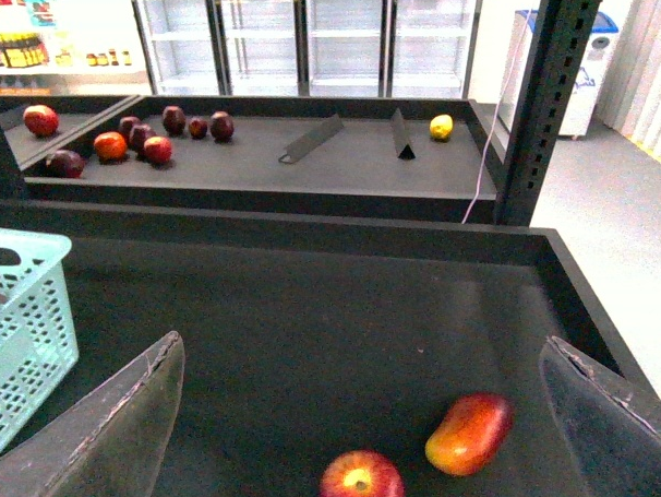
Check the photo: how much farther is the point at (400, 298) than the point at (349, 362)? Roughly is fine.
Roughly 113 mm
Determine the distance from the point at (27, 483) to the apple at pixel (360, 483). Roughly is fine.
Roughly 400 mm
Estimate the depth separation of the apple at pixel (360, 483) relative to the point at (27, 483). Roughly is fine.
Roughly 346 mm
